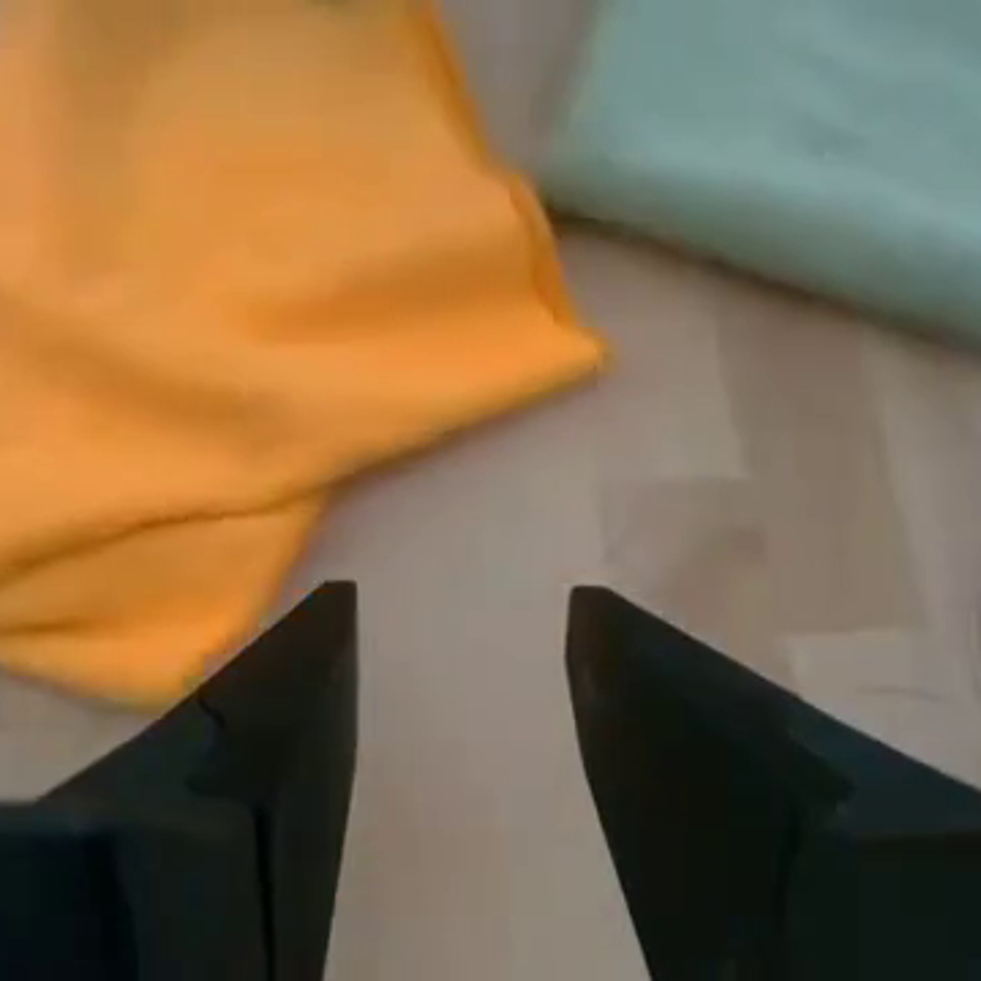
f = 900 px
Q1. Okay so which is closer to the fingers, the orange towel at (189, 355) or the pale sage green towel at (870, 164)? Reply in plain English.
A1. Closer one's the orange towel.

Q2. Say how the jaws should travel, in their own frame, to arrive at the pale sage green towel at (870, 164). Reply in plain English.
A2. You'd move 15.6 cm to the right, 5.3 cm up and 22.6 cm forward.

